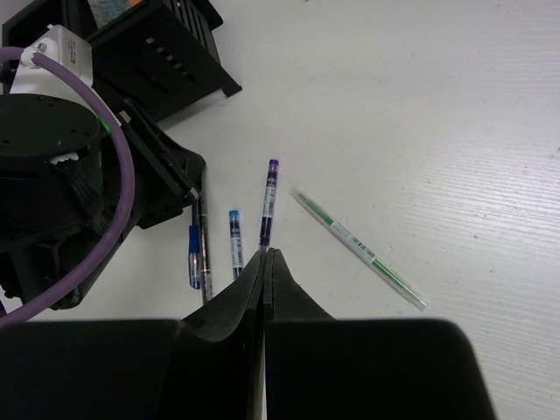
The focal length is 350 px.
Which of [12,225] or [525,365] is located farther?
[525,365]

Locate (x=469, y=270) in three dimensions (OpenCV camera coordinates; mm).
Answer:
(146, 45, 267)

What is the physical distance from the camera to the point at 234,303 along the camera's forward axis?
0.290ft

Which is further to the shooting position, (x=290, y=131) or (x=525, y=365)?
(x=290, y=131)

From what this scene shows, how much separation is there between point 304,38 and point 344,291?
264mm

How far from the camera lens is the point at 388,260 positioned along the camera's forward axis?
29.0cm

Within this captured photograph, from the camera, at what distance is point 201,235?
0.356 metres

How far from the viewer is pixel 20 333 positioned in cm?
3.3

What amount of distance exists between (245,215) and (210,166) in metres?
0.073

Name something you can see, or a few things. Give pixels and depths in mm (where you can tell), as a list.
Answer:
- clear green pen [359,249]
- short blue pen [235,241]: 345 mm
- purple-tipped pen [268,200]: 338 mm

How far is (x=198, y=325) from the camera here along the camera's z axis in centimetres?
7.1

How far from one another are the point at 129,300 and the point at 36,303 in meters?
0.220

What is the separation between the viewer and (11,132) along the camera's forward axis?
14.8 centimetres

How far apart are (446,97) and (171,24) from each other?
0.241 m

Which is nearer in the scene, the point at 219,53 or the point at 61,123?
the point at 61,123

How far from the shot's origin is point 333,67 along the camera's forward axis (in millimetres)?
345

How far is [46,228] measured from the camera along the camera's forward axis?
171 millimetres

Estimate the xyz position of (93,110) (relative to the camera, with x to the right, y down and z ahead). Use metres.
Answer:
(-0.099, -0.054, 0.181)
